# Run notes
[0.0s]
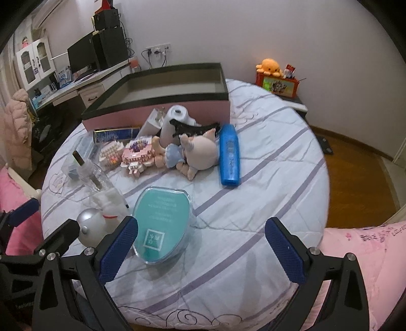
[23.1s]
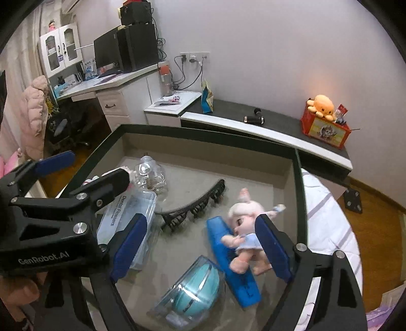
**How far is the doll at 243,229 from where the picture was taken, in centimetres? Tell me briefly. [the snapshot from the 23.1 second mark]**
The doll at 243,229 sits about 13.3 cm away.

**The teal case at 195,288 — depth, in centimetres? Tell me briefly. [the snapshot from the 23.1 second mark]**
It's about 9.4 cm away.

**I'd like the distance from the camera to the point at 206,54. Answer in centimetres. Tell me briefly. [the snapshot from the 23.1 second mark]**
The camera is 88.8 cm from the point at 206,54.

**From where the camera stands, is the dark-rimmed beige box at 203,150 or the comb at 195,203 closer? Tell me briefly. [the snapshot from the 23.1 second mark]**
The comb is closest.

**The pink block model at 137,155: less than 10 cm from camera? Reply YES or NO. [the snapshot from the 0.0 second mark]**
NO

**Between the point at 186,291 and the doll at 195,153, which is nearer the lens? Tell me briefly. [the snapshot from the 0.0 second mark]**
The point at 186,291 is closer to the camera.

